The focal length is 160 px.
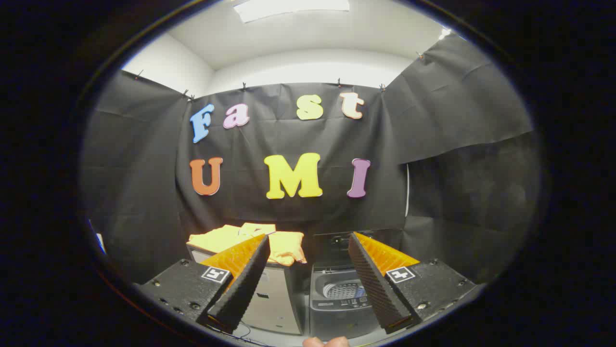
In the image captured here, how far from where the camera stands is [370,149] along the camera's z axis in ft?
3.529

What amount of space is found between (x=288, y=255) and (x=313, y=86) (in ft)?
4.332

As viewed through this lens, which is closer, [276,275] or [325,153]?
[276,275]

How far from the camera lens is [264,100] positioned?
109.0 centimetres

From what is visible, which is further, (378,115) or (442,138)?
(378,115)

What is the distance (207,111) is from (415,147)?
1.709m

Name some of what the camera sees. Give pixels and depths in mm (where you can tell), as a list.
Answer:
- washing machine (336, 308)
- pale cabinet (274, 303)
- yellow clothes (286, 246): 482 mm

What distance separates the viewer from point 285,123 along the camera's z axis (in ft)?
3.538

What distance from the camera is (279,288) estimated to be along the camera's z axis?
423 millimetres

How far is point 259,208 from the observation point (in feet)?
3.539

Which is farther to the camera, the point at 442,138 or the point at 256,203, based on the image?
the point at 256,203

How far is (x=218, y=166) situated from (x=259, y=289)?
1036 millimetres

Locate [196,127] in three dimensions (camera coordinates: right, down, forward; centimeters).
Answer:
(-107.4, -55.5, 109.2)

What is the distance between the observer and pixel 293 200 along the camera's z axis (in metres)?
1.080

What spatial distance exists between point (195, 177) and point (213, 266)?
138.5 cm

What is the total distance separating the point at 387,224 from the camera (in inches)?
40.23

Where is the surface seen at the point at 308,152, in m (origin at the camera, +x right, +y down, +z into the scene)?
(-0.027, -0.221, 1.077)

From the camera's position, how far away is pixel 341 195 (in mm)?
1079
